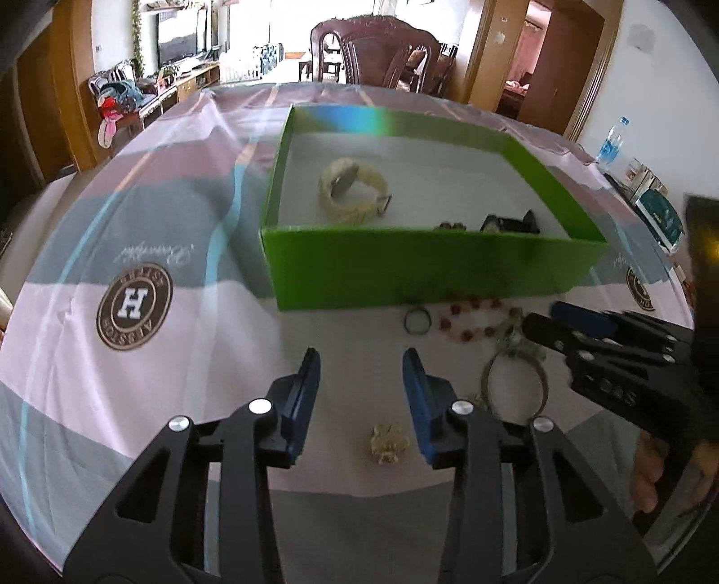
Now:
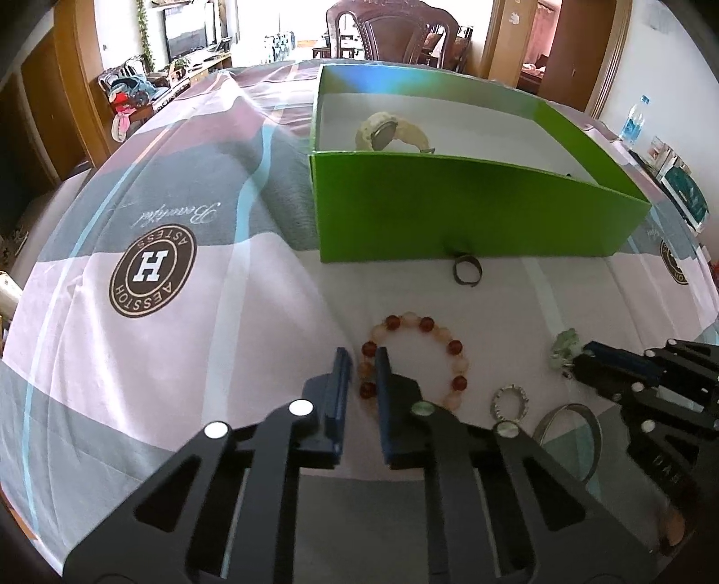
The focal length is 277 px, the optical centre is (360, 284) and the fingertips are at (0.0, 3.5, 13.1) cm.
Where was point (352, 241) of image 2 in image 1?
[307, 294]
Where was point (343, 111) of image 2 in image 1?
[311, 151]
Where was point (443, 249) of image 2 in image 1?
[397, 296]
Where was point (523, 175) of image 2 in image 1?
[471, 239]
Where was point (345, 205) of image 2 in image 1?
[295, 269]
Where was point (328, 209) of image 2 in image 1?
[281, 271]
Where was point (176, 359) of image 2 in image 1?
[158, 392]
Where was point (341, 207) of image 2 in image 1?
[292, 270]
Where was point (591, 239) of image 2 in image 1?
[546, 279]
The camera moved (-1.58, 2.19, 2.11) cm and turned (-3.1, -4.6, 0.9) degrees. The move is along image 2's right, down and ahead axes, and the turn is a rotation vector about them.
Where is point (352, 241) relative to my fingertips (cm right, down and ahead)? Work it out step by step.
Match in image 1: (307, 294)
Lens distortion: small
Without the rotation = (307, 294) rotated by (3.1, 4.6, -0.9) degrees = (330, 280)
Shift in y = 280 - 241 = 39 px
Pixels from centre = 280 - 284 = -4 px
Depth = (focal length × move down - pixels from centre × move ahead) / shift = (277 × 2.19 - (-4) × 2.11) / 39 = (606.63 - (-8.44)) / 39 = 615.07 / 39 = 15.8 cm
Right of the camera = (x - centre x) × depth / focal length = (352 - 360) × 15.8 / 277 = -0.5 cm
Down from the camera = (y - centre y) × depth / focal length = (241 - 284) × 15.8 / 277 = -2.5 cm
From the fingertips = (right, down, depth) - fingertips = (-0.5, -2.5, 15.8) - (0.0, 3.5, 13.1) = (-0.5, -6.0, 2.7) cm
Between the fingers? no
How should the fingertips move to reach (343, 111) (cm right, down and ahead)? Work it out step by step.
Match in image 1: (311, 151)
Lens distortion: too large to triangulate
Depth by eye ≈ 25.5 cm
Right of the camera ≈ -1.8 cm
Down from the camera ≈ -18.7 cm
From the fingertips = (right, down, depth) - fingertips = (-1.8, -18.7, 25.5) - (0.0, 3.5, 13.1) = (-1.8, -22.2, 12.4) cm
Between the fingers? no
